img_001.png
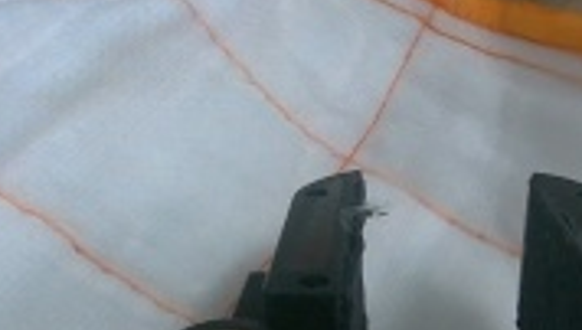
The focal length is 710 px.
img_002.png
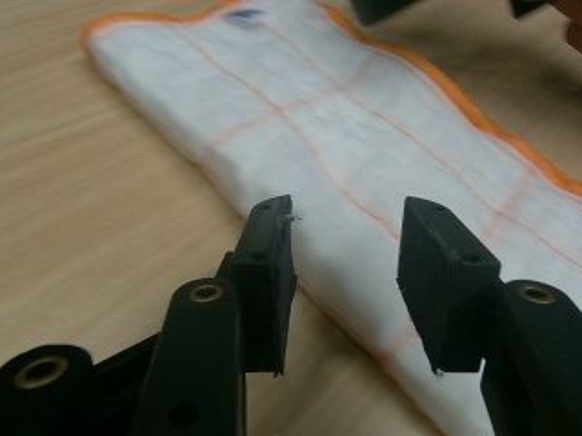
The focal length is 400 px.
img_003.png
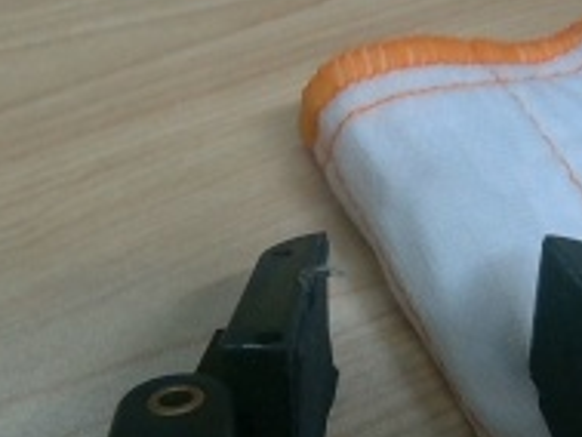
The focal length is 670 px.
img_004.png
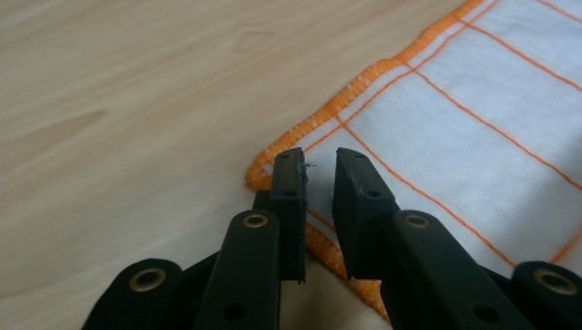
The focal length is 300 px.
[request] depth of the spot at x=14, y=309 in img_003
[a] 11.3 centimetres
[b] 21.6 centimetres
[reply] a
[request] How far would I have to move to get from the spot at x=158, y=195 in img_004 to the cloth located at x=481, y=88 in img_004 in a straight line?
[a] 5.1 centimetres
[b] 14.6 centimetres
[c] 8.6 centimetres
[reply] b
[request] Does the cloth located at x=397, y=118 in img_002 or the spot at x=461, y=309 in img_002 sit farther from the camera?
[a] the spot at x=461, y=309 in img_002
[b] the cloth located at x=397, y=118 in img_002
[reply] b
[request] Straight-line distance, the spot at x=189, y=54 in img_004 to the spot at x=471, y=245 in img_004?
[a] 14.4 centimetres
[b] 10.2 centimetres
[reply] a
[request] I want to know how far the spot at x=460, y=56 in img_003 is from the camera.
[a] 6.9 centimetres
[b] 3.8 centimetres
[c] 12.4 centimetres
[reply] c
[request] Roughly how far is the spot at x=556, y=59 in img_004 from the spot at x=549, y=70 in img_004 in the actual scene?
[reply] 0.9 centimetres
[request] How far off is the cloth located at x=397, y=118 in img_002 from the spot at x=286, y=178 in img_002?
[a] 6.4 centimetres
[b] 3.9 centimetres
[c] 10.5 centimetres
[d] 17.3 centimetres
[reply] a
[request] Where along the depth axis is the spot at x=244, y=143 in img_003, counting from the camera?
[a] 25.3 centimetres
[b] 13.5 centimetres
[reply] b
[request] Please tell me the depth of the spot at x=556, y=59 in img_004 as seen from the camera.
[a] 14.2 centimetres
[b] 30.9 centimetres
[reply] a
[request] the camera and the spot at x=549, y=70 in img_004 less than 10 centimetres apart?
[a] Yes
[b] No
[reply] b
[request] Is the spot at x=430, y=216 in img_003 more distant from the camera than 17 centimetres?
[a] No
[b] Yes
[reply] a
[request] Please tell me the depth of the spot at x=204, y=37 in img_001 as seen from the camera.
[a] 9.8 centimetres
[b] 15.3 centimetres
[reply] b
